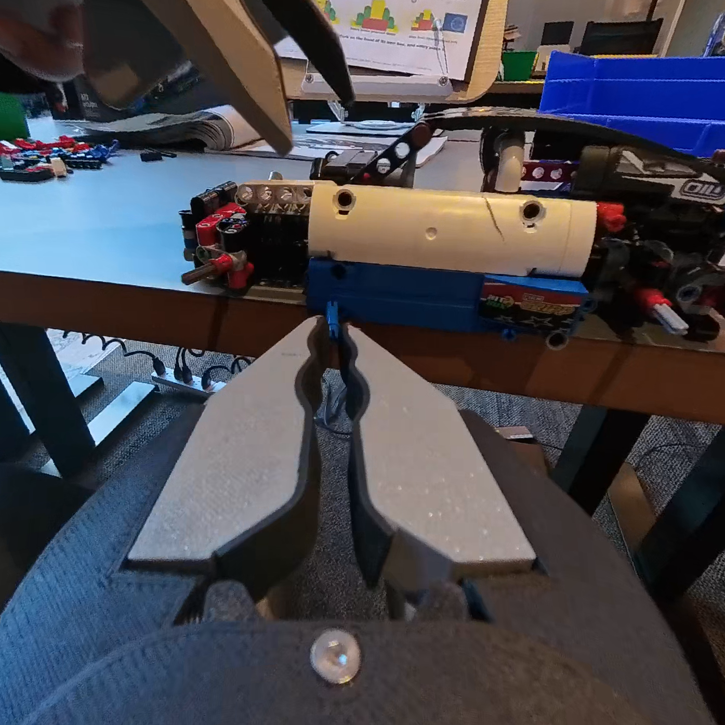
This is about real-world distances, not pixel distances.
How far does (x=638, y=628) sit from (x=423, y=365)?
13.0cm

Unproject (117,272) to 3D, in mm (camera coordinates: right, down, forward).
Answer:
(-124, -45, 203)

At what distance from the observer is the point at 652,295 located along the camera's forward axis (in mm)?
152

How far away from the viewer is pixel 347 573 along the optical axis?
775 millimetres

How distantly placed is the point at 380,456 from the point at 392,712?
0.140ft

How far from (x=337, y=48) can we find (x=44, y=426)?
98.5cm

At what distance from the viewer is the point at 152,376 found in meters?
1.142

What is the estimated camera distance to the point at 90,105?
771 mm

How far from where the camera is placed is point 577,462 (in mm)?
667

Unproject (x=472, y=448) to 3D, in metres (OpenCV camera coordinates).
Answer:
(0.022, 0.017, 0.086)

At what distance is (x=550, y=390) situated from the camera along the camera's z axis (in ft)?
0.591

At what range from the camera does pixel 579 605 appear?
61 millimetres

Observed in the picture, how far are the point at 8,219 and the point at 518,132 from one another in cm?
32.0

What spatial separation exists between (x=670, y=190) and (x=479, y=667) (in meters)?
0.155

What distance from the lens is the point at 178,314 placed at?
19.4 centimetres

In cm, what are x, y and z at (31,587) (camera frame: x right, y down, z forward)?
(-4.8, 3.2, 5.7)

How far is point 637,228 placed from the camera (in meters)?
0.152
